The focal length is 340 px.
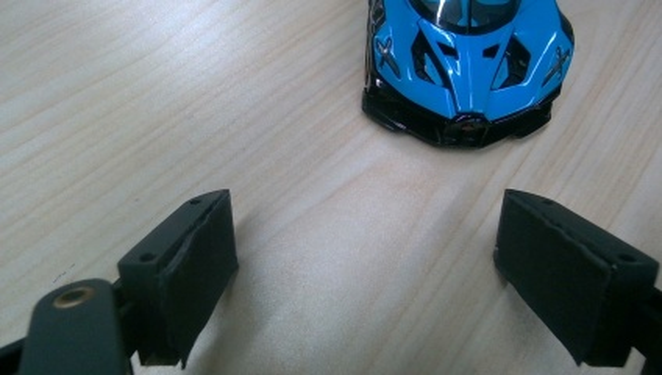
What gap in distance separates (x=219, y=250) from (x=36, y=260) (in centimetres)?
6.7

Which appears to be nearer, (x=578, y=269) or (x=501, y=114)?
(x=578, y=269)

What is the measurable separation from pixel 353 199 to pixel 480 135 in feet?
0.15

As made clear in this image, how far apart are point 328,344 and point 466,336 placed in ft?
0.13

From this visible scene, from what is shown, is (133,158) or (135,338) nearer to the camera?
(135,338)

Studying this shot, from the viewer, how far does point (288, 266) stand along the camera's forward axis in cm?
10.3

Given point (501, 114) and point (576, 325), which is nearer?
point (576, 325)

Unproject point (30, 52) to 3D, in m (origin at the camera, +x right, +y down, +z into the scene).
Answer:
(-0.125, -0.056, 0.140)

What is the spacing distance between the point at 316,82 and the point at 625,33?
0.450ft

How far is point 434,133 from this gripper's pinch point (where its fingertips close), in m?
0.04

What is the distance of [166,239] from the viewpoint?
68 mm

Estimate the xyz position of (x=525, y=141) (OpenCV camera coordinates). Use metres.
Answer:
(0.070, -0.017, 0.122)

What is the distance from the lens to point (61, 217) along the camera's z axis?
10.9 cm

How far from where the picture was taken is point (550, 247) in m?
0.07

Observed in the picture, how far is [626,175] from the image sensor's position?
0.382ft

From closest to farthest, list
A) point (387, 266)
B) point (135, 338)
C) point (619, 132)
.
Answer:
point (135, 338)
point (387, 266)
point (619, 132)

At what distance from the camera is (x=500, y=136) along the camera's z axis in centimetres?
11.4

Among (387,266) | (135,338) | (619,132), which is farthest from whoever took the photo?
(619,132)

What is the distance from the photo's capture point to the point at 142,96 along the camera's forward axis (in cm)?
13.1

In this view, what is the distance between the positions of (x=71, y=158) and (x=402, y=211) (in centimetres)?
11.6

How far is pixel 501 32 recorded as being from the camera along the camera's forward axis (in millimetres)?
113

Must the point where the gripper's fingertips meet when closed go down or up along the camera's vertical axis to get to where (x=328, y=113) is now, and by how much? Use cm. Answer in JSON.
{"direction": "up", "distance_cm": 3.5}

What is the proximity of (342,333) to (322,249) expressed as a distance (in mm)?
25

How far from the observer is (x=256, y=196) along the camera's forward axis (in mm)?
113

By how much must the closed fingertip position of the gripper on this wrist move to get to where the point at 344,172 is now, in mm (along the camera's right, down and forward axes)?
(-5, -13, 3)

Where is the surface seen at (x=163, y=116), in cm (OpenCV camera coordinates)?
(-6.3, -2.7, 12.7)

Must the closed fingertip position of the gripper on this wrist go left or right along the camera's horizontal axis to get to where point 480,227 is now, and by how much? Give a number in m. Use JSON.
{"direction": "right", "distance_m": 0.038}
